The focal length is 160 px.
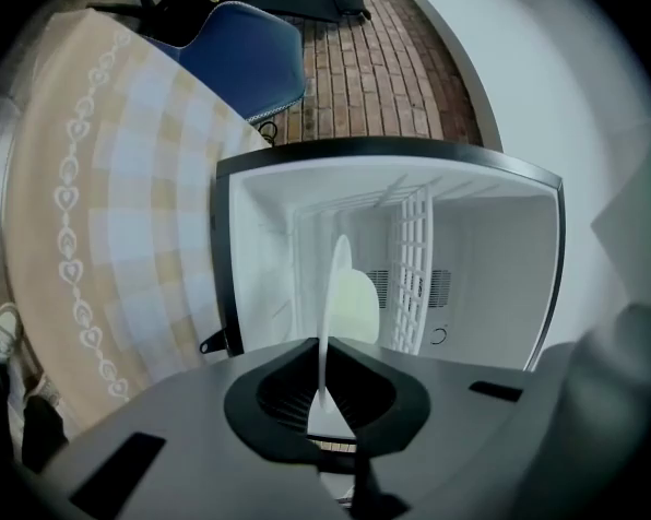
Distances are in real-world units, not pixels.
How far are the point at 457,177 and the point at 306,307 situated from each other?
1.190 ft

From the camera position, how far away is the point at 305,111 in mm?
499

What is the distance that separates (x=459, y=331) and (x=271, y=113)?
0.734 meters

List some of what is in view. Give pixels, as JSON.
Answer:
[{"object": "plate", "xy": [332, 299]}, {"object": "food", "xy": [355, 306]}]

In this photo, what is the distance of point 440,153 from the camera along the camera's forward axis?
0.394 ft

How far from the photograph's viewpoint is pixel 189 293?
0.512 ft

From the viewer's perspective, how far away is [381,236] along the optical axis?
0.339 meters

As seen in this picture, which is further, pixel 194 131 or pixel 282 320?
pixel 282 320

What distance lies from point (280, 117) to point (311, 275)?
63.1cm

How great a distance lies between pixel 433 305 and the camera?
1.082 feet

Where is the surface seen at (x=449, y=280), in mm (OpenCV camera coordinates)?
(276, 45, 318)

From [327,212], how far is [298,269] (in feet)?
0.451

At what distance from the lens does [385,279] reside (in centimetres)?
35.2

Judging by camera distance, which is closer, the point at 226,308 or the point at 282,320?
the point at 226,308

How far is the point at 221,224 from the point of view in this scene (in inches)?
6.49

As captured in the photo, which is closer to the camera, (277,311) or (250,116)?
(277,311)

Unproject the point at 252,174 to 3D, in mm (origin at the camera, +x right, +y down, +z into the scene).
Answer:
(-76, -91, 155)

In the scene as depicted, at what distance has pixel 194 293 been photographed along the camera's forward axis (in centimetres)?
16.3
